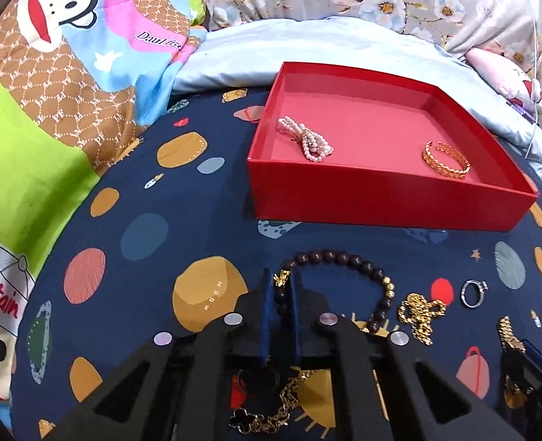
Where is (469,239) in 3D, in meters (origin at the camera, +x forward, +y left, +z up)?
(0.130, -0.154, -0.016)

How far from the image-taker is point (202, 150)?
0.696ft

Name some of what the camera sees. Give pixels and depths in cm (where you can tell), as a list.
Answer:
- dark bead bracelet (341, 258)
- black-clover necklace (242, 419)
- gold bangle (447, 162)
- red box (393, 206): 12.6 cm
- gold chain (419, 316)

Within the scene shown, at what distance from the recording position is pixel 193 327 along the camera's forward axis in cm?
11.2

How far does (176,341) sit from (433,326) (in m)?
0.14

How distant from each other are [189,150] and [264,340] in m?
0.20

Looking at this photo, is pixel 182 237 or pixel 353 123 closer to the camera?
pixel 182 237

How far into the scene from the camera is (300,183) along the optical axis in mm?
123

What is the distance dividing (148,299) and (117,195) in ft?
0.39

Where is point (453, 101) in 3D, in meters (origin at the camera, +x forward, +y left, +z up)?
(0.206, -0.245, 0.160)

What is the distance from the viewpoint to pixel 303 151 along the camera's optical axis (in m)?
0.20

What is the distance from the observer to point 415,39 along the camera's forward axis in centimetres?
64.7

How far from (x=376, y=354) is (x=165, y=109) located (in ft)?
1.24

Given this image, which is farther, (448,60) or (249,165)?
(448,60)

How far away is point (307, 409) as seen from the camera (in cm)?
8.3

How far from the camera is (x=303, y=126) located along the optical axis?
0.20 metres

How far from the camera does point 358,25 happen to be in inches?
26.26

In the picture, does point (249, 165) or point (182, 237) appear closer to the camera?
point (249, 165)
